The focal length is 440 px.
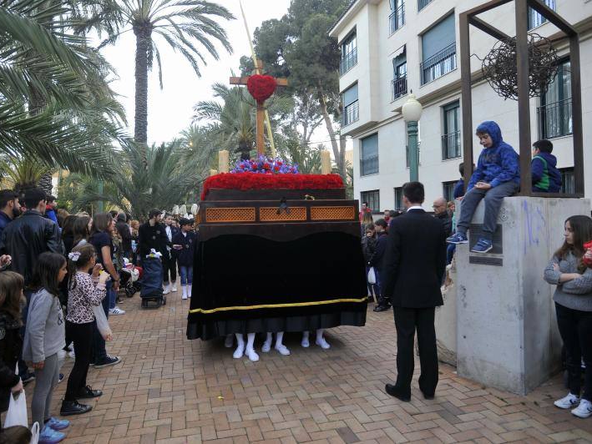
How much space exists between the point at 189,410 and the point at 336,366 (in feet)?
6.05

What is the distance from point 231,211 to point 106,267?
2.01m

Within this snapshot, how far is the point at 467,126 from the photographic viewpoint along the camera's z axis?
499 cm

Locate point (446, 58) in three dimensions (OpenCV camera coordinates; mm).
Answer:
(5401, -5900, 16106)

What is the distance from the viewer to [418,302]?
4.18 m

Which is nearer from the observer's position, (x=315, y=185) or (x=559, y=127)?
(x=315, y=185)

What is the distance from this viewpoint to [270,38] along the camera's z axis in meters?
31.1

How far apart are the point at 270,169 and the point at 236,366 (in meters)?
2.69

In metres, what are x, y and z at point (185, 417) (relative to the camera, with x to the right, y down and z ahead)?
(-0.98, 1.74, 3.93)

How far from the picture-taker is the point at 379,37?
68.4 ft

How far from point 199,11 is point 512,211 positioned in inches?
576

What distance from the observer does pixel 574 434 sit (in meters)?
3.57

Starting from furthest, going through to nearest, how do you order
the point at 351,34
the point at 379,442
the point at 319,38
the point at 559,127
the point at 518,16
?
1. the point at 319,38
2. the point at 351,34
3. the point at 559,127
4. the point at 518,16
5. the point at 379,442

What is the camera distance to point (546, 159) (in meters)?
4.91

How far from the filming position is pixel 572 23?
10.5 meters

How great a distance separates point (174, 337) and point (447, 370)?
3886 millimetres

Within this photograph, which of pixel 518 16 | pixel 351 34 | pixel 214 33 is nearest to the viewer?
pixel 518 16

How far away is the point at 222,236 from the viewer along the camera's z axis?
5.38 meters

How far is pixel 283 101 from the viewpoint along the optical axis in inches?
1017

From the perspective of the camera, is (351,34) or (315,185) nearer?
(315,185)

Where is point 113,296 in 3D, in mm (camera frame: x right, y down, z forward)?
(-3180, 1305, 7698)

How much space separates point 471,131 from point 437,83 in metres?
12.2

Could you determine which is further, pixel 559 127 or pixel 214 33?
pixel 214 33
